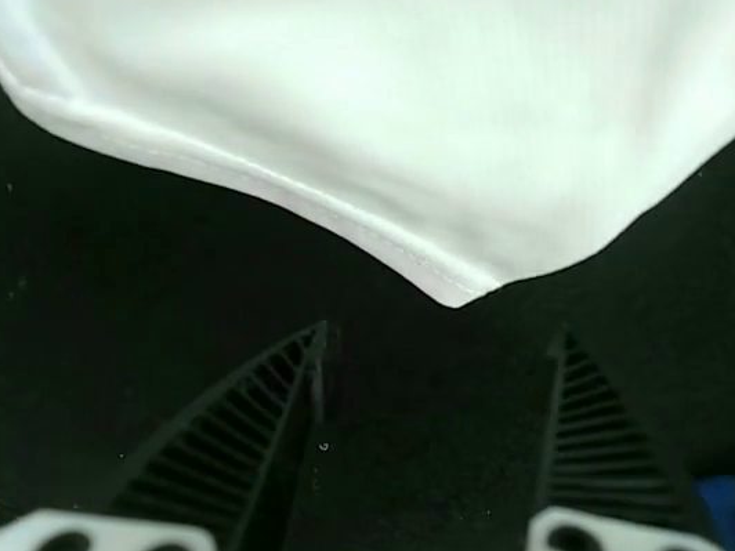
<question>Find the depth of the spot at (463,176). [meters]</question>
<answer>0.145</answer>
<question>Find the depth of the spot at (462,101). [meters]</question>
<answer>0.135</answer>
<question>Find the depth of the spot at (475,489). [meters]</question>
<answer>0.224</answer>
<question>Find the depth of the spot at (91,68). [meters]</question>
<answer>0.136</answer>
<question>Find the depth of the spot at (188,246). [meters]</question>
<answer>0.166</answer>
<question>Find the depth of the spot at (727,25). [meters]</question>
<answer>0.120</answer>
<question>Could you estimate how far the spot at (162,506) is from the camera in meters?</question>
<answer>0.084</answer>
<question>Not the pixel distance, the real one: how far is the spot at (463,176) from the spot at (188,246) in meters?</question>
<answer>0.075</answer>
